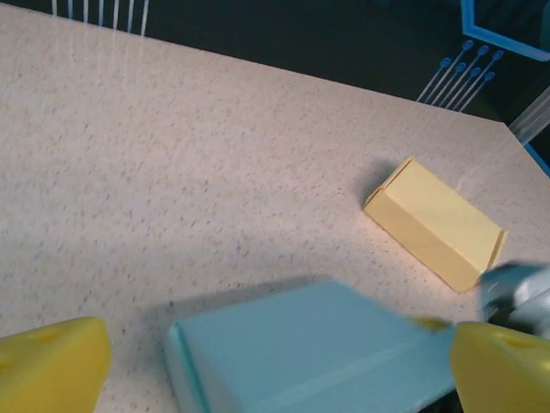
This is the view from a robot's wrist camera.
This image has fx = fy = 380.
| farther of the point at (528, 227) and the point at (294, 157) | the point at (528, 227) |
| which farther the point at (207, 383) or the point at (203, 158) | the point at (203, 158) |
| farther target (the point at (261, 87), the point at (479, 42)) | the point at (479, 42) |
